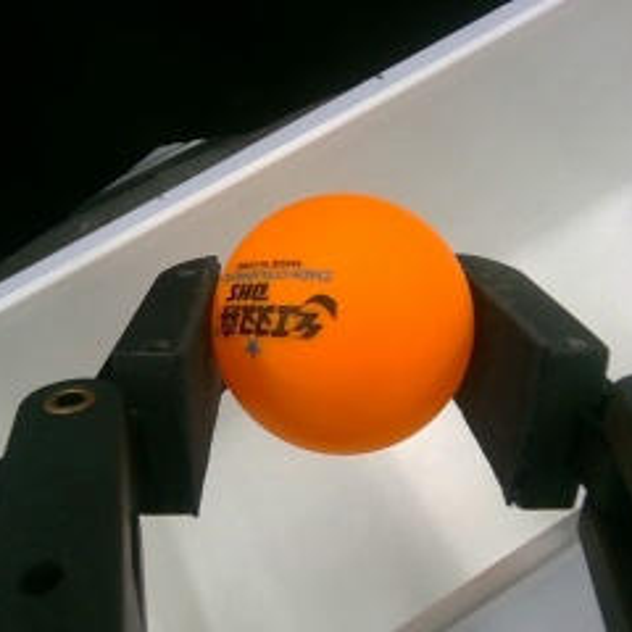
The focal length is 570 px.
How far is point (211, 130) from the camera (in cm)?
117.6
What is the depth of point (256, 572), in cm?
18.0
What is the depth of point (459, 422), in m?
0.190
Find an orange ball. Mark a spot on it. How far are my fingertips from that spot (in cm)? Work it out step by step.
Where the fingertips would meet: at (339, 349), depth ≈ 11.2 cm
Orange ball: at (343, 304), depth ≈ 8.0 cm
Forward = object depth − fingertip depth = 8.0 − 11.2 = -3.2 cm
Right of the fingertips ≈ -0.2 cm
Down from the fingertips ≈ -0.8 cm
Distance = √(forward² + right² + down²) = √((-3.2)² + (-0.2)² + (-0.8)²) = 3.3 cm
